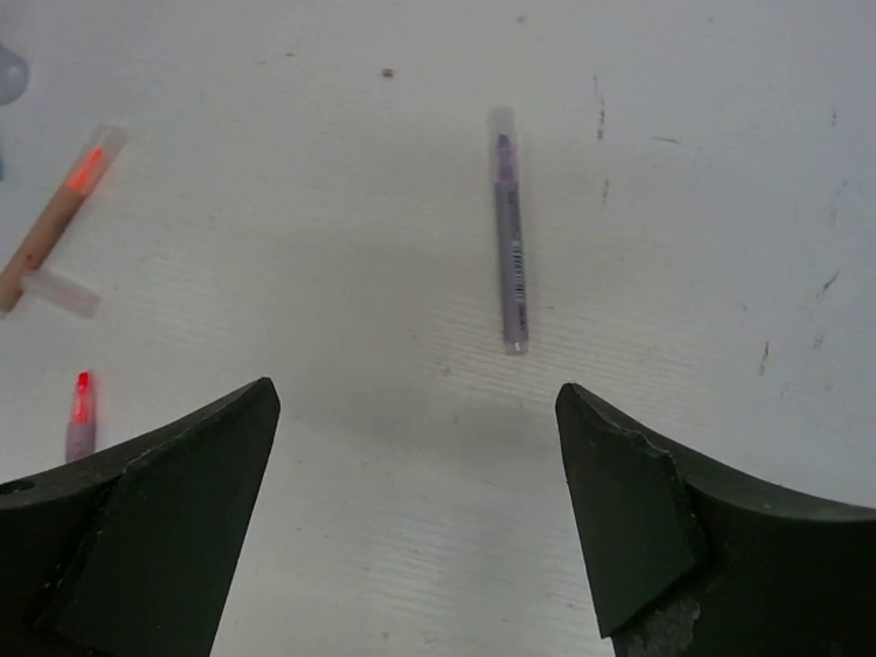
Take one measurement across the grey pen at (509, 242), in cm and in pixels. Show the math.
Actual size ≈ 12.4 cm
Edges: (501, 108), (517, 354)
Size in the image = √((517 − 501)² + (354 − 108)²) = 247 px
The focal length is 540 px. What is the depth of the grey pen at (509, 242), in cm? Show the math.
Depth = focal length × actual size / size in the image = 540 × 12.4 / 247 = 27.1 cm
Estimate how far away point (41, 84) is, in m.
0.302
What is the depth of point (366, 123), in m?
0.276
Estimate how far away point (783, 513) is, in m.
0.063
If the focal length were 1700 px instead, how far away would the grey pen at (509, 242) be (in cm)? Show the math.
Depth = focal length × actual size / size in the image = 1700 × 12.4 / 247 = 85.3 cm
